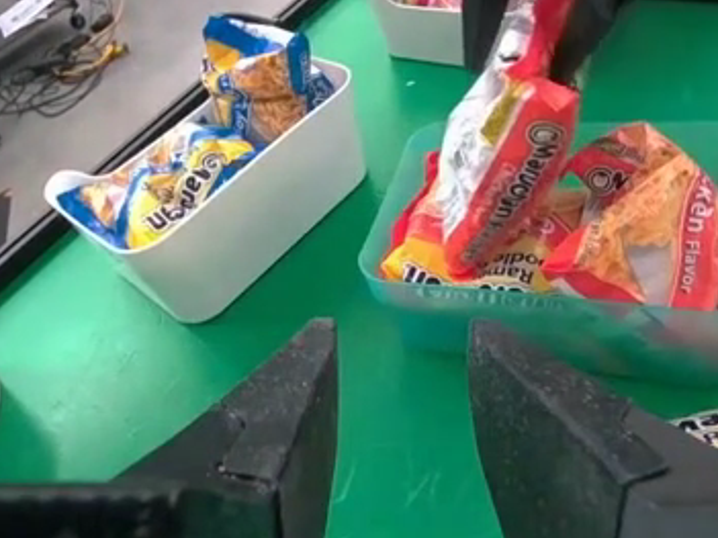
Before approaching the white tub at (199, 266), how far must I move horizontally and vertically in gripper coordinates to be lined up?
9.8 cm left; 10.2 cm down.
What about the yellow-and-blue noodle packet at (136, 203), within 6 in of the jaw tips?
Nope.
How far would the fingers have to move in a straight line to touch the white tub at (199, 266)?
Approx. 30.8 cm.
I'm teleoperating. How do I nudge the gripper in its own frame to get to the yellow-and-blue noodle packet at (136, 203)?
14.0 cm left; 6.9 cm down; 29.5 cm forward.
